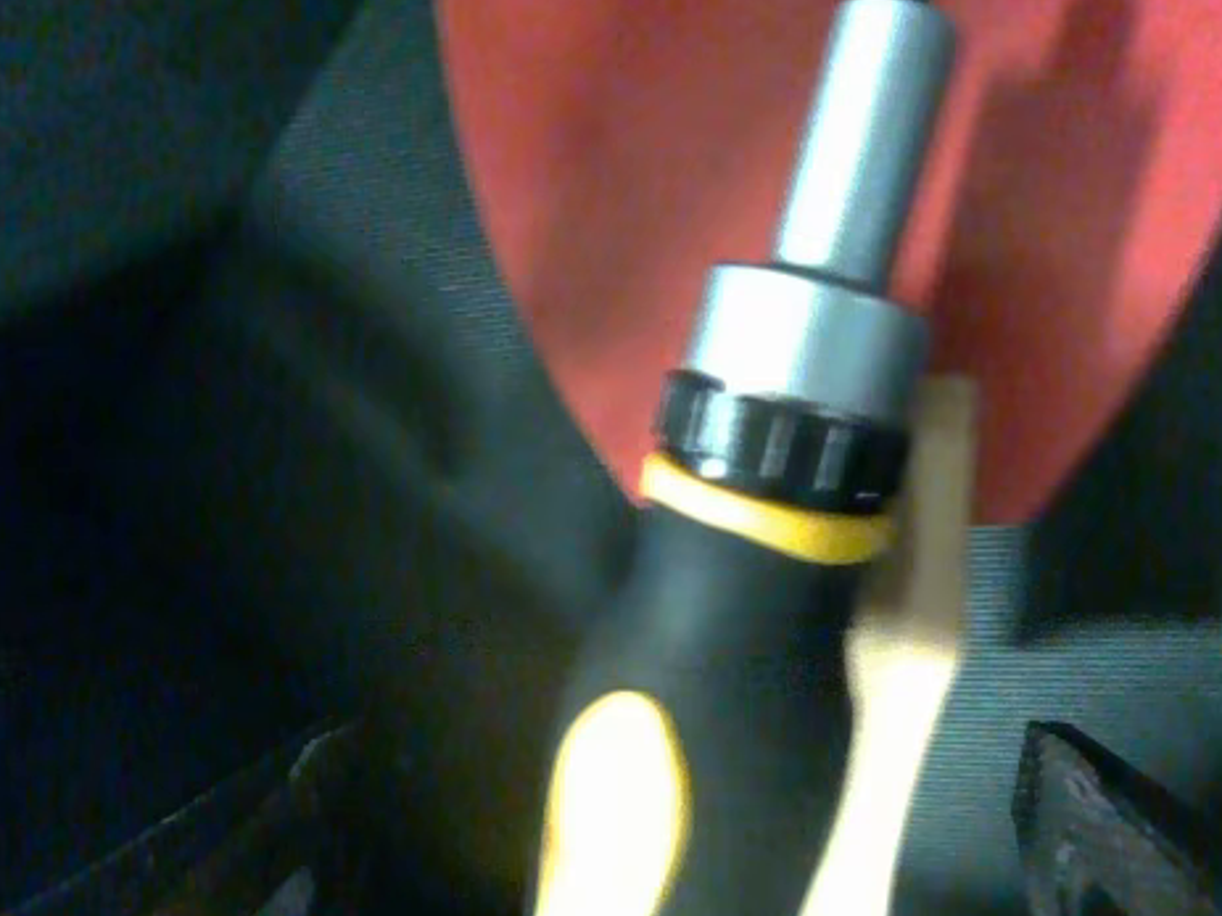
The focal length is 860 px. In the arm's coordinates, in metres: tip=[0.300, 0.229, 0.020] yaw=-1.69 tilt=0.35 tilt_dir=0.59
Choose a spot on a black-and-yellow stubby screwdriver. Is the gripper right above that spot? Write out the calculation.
Black-and-yellow stubby screwdriver: at (764, 442)
Going straight down, the gripper lands at: (741, 663)
Offset right in the picture: about 0.009 m
Offset up in the picture: about 0.039 m
Picture right, in the arm's axes = (cos(yaw), sin(yaw)) = (cos(-1.69), sin(-1.69)) = (-0.119, -0.993)
Picture up, in the arm's axes = (-sin(yaw), cos(yaw)) = (0.993, -0.119)
Move = offset right * picture right + offset up * picture up = 0.009 * (-0.119, -0.993) + 0.039 * (0.993, -0.119) = (0.038, -0.014) m
Goal = tip + move = (0.300, 0.229) + (0.038, -0.014) = (0.338, 0.215) m
Length of the move = sqrt(0.038^2 + (-0.014)^2) = 0.040 m
Lined up (within 0.02 m)? 0.040 >= 0.02, so no
